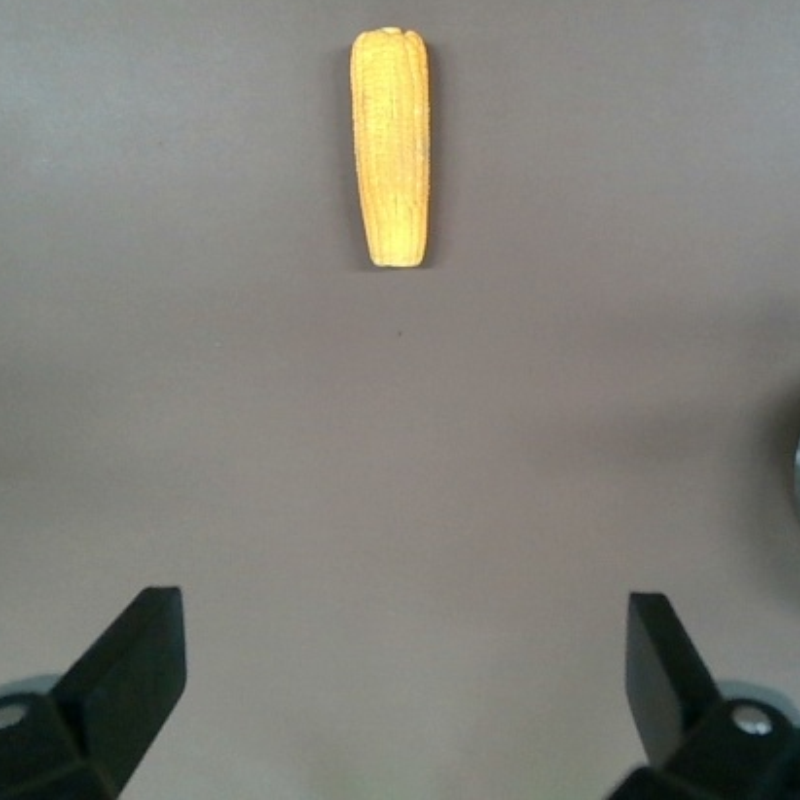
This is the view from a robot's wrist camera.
**Where do I need to move, side to side and up and down, to be pointing at the corn?**
3.2 centimetres left / 14.2 centimetres up

**How far ahead of your fingertips is the corn, counting only the way the gripper faces?**
about 34.1 centimetres

